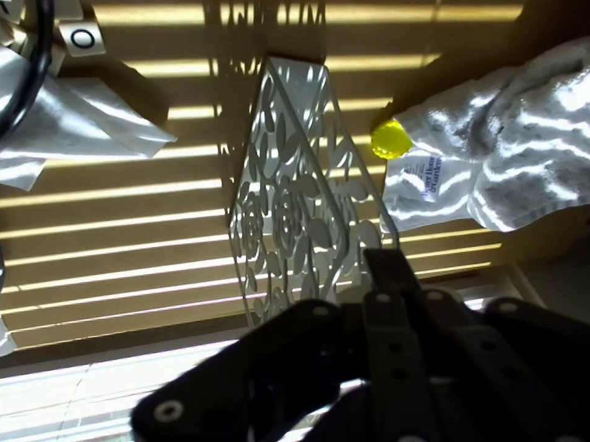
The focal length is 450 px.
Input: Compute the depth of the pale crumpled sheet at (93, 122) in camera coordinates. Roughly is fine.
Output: ~27 centimeters
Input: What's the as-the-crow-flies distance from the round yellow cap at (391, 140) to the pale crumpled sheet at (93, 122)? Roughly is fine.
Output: ~20 centimeters
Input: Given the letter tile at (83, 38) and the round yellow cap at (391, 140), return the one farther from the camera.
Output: The round yellow cap
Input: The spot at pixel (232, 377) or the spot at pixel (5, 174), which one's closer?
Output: The spot at pixel (232, 377)
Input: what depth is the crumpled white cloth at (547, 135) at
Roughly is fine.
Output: ~33 centimeters
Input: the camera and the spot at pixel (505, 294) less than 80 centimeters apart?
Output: Yes
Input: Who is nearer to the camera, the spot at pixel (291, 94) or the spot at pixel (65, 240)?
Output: The spot at pixel (291, 94)
